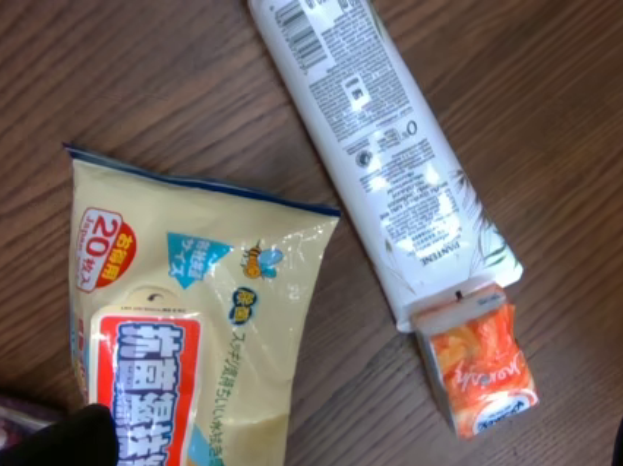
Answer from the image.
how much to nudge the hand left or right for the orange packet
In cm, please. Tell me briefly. About 6.1 centimeters to the right, I think.
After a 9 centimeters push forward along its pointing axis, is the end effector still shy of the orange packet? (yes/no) yes
